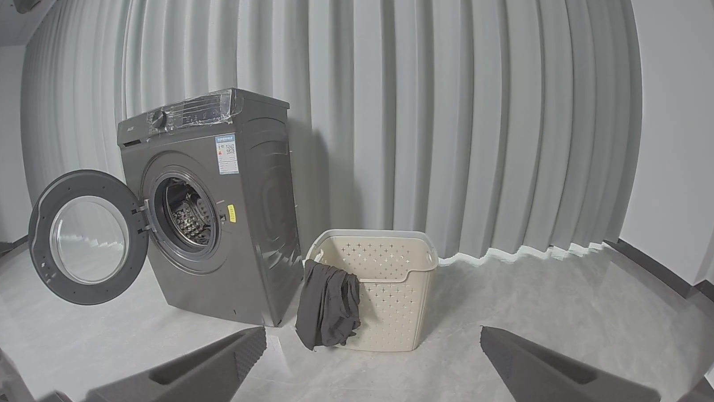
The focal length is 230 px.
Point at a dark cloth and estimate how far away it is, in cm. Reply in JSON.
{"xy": [327, 314], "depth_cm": 60.7}
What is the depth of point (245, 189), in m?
0.628
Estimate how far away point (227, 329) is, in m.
0.775
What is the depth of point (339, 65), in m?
0.975
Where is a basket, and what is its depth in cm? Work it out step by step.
Pixel: (392, 264)
Edge pixels: (370, 350), (372, 230)
Apparent size = √((372 - 370)² + (350 - 230)²) = 120 px
True size ≈ 42.0 cm
Distance from the camera = focal length × true size / apparent size = 230 × 42.0 / 120 = 80.5 cm
